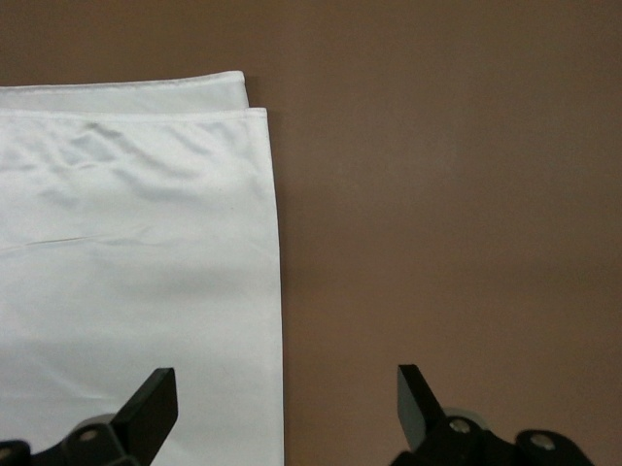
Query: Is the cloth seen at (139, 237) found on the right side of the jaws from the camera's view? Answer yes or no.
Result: no
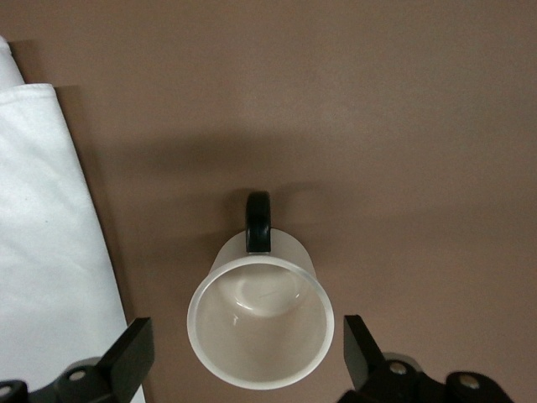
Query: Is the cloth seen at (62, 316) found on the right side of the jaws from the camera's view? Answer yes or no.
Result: no
